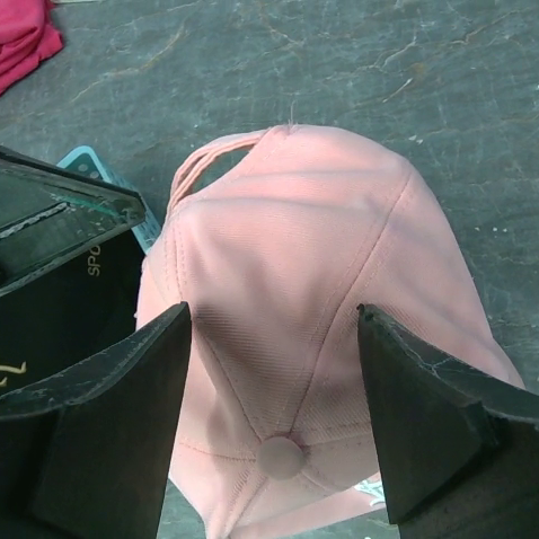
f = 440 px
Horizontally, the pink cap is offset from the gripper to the right.
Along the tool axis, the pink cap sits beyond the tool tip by 2.9 cm.
